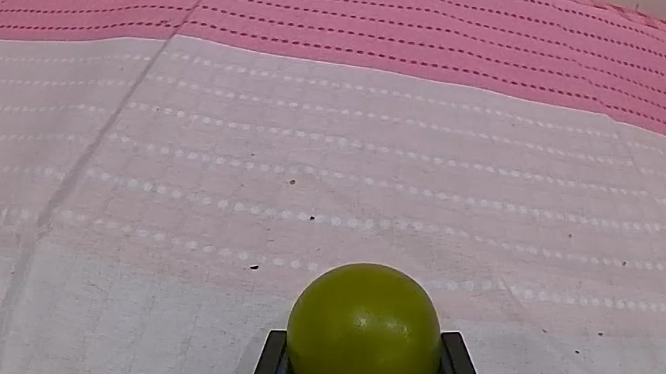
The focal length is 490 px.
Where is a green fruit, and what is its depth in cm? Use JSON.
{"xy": [364, 334], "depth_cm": 9.9}
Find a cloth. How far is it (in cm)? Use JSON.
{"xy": [59, 180], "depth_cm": 15.1}
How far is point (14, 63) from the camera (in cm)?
19.4
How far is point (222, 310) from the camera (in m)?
0.132
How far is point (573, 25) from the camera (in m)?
0.293
